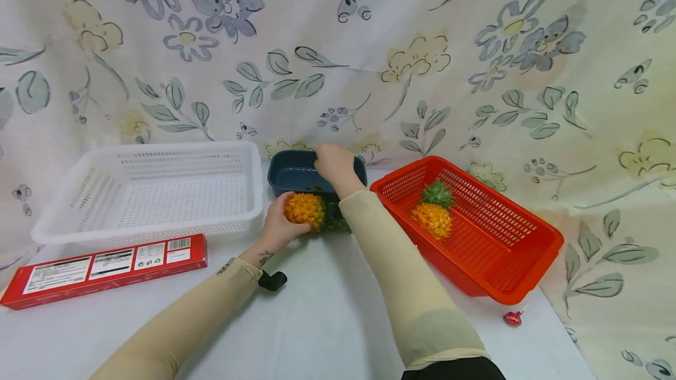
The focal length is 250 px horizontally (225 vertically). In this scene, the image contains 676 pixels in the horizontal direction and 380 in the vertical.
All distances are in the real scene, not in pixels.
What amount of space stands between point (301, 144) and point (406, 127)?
0.905ft

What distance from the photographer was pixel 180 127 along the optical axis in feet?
2.050

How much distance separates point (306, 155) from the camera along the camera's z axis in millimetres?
706

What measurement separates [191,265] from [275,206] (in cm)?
19.2

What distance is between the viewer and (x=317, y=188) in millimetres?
614

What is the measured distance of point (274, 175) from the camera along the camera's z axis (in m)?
0.680

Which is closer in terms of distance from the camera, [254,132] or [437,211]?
[437,211]

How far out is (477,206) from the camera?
61.9 centimetres

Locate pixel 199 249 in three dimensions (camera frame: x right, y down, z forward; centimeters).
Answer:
(-26.6, 12.6, 47.2)

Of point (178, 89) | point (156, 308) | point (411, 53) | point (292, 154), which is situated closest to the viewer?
point (156, 308)

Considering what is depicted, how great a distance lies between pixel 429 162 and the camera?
655 millimetres

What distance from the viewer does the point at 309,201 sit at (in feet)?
1.692

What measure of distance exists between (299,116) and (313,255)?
353mm

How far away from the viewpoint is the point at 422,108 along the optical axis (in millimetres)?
571

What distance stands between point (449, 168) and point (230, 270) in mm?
565

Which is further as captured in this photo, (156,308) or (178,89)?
(178,89)

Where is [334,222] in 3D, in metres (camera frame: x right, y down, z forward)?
(-0.009, 0.078, 0.529)

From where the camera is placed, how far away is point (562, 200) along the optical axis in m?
0.529

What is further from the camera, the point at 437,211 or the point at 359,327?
the point at 437,211

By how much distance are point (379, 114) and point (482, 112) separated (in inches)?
10.62

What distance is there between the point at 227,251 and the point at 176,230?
105mm

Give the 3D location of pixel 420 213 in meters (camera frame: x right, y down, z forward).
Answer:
(0.177, 0.055, 0.531)

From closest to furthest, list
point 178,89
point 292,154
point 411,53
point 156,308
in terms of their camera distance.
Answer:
point 156,308, point 411,53, point 178,89, point 292,154
